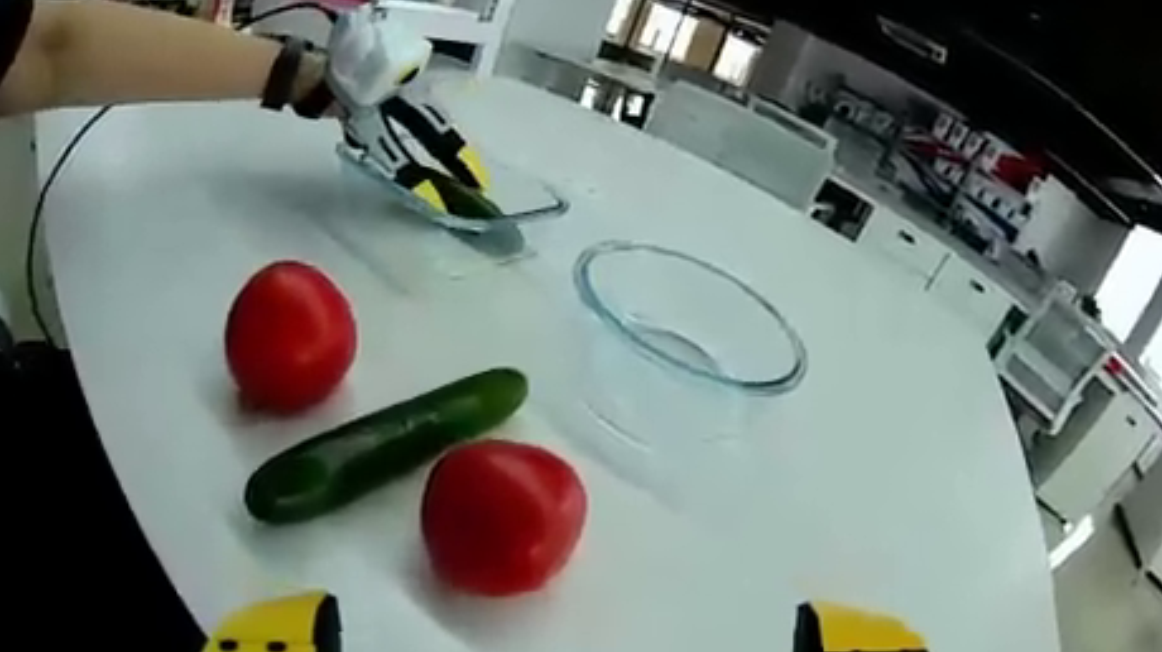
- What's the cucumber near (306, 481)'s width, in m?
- Best guess: 0.03 metres.
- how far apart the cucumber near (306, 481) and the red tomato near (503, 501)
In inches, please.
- Approximately 3 inches.
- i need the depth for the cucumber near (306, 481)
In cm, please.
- 19 centimetres.
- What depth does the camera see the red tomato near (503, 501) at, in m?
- Approximately 0.19 metres.
